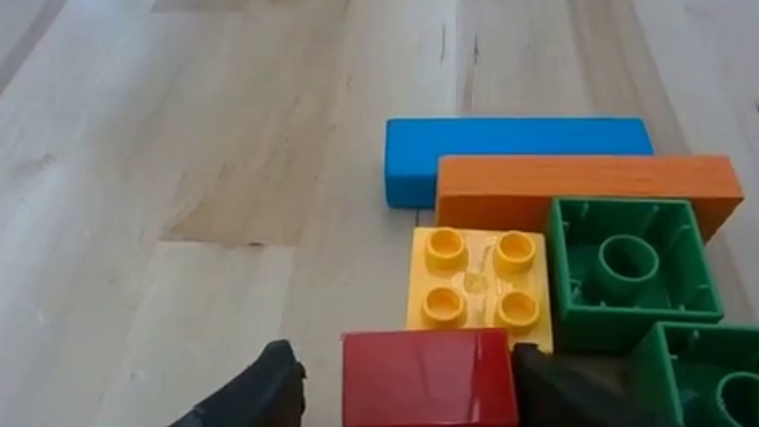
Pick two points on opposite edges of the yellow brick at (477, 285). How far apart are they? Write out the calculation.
Physical span ~ 3.1 cm
Opposite edges: (410, 281), (547, 291)
Span in pixels = sqrt((547 - 410)**2 + (291 - 281)**2) = 137 px
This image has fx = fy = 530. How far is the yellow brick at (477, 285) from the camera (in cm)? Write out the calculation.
Depth = focal length * physical span / span in pixels = 530 * 3.1 / 137 = 12.0 cm
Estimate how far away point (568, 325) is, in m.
0.116
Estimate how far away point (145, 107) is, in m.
0.194
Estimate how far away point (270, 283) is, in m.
0.148
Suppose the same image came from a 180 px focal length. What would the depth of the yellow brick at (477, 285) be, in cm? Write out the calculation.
Depth = focal length * physical span / span in pixels = 180 * 3.1 / 137 = 4.1 cm
